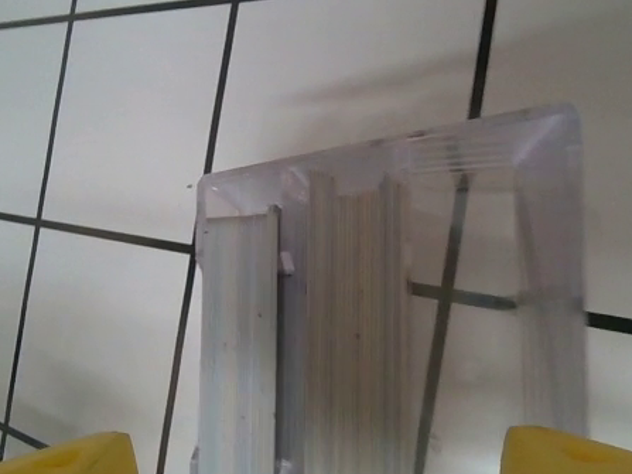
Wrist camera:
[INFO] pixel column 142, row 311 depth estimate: 8.9 in
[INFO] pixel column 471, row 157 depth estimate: 6.5 in
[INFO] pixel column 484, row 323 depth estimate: 6.4 in
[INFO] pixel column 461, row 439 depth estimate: 6.4 in
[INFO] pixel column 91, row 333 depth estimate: 9.5 in
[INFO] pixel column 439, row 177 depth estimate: 6.8 in
